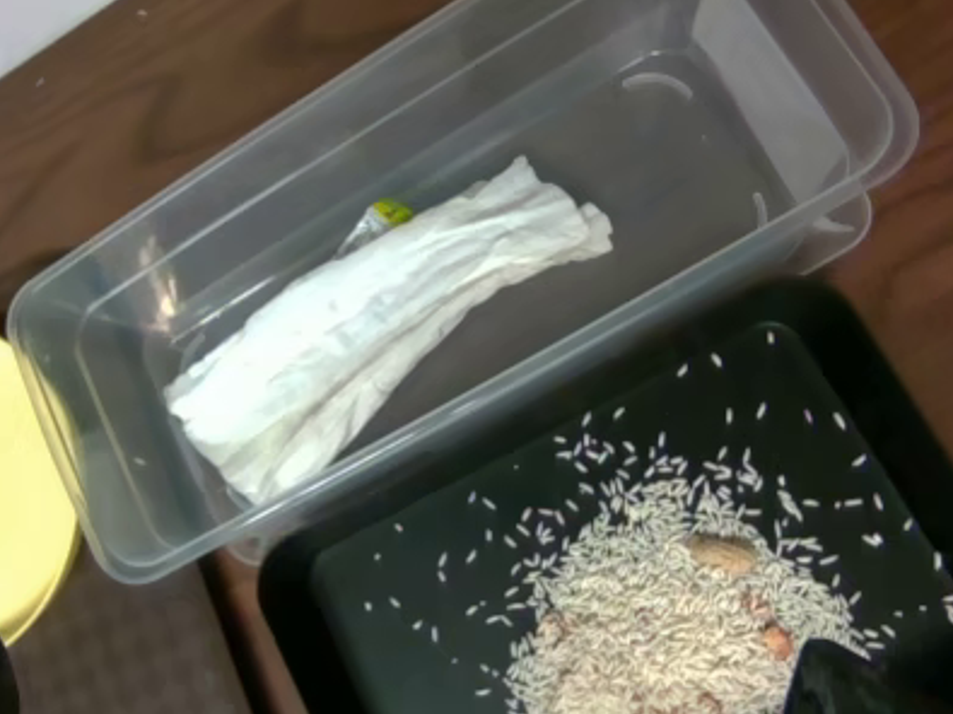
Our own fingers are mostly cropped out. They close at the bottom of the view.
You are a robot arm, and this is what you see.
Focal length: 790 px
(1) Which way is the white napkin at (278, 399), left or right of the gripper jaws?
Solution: The lateral correction needed for the white napkin at (278, 399) is to the left.
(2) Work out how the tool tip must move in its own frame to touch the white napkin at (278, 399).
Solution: Using the gripper's own axes, the move from the fingertips to the white napkin at (278, 399) is 2.0 in to the left, 2.6 in down and 9.8 in forward.
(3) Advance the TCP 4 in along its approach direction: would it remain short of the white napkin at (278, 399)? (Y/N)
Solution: Y
